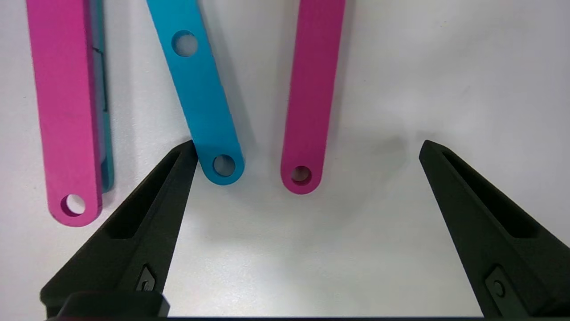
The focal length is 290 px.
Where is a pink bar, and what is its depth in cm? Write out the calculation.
Location: (58, 17)
Opposite edges: (38, 114), (95, 110)
Size in the image = √((95 − 38)² + (114 − 110)²) = 57 px
Physical size ≈ 2.1 cm
Distance from the camera = focal length × physical size / size in the image = 290 × 2.1 / 57 = 10.7 cm
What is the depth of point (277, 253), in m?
0.136
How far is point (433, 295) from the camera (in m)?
0.145
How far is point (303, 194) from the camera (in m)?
0.126
